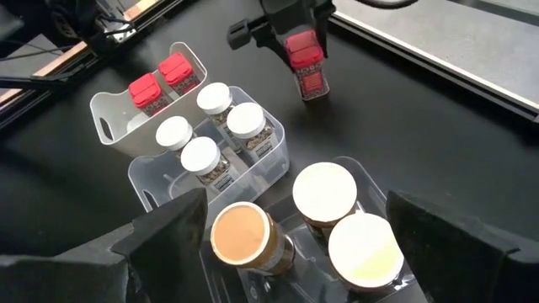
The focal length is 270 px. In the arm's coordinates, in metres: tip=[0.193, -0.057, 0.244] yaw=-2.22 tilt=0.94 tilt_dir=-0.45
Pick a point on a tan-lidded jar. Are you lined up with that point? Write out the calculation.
Tan-lidded jar: pixel (251, 245)
Going straight down, the gripper lands at: (329, 258)
Offset right in the picture ≈ -0.067 m
Offset up in the picture ≈ 0.016 m
Picture right, in the arm's axes = (cos(yaw), sin(yaw)) = (cos(-2.22), sin(-2.22)) = (-0.605, -0.797)
Picture up, in the arm's axes = (-sin(yaw), cos(yaw)) = (0.797, -0.605)
Move = offset right * picture right + offset up * picture up = -0.067 * (-0.605, -0.797) + 0.016 * (0.797, -0.605) = (0.053, 0.044) m
New position = tip + move = (0.193, -0.057) + (0.053, 0.044) = (0.246, -0.013) m
Length of the move = sqrt(0.053^2 + 0.044^2) = 0.069 m
Lined up (within 0.02 m)? 0.069 >= 0.02, so no
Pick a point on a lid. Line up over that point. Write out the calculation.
Lid: pixel (246, 120)
Going straight down, the gripper lands at: (329, 258)
Offset right in the picture ≈ -0.080 m
Offset up in the picture ≈ 0.158 m
Picture right, in the arm's axes = (cos(yaw), sin(yaw)) = (cos(-2.22), sin(-2.22)) = (-0.605, -0.797)
Picture up, in the arm's axes = (-sin(yaw), cos(yaw)) = (0.797, -0.605)
Move = offset right * picture right + offset up * picture up = -0.080 * (-0.605, -0.797) + 0.158 * (0.797, -0.605) = (0.174, -0.032) m
New position = tip + move = (0.193, -0.057) + (0.174, -0.032) = (0.367, -0.089) m
Length of the move = sqrt(0.174^2 + (-0.032)^2) = 0.177 m
Already lined up (within 0.02 m)? 0.177 >= 0.02, so no
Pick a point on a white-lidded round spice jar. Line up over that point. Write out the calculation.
White-lidded round spice jar: pixel (205, 162)
Going straight down, the gripper lands at: (329, 258)
Offset right in the picture ≈ -0.127 m
Offset up in the picture ≈ 0.109 m
Picture right, in the arm's axes = (cos(yaw), sin(yaw)) = (cos(-2.22), sin(-2.22)) = (-0.605, -0.797)
Picture up, in the arm's axes = (-sin(yaw), cos(yaw)) = (0.797, -0.605)
Move = offset right * picture right + offset up * picture up = -0.127 * (-0.605, -0.797) + 0.109 * (0.797, -0.605) = (0.164, 0.035) m
New position = tip + move = (0.193, -0.057) + (0.164, 0.035) = (0.357, -0.022) m
Length of the move = sqrt(0.164^2 + 0.035^2) = 0.168 m
Already lined up (within 0.02 m)? 0.168 >= 0.02, so no
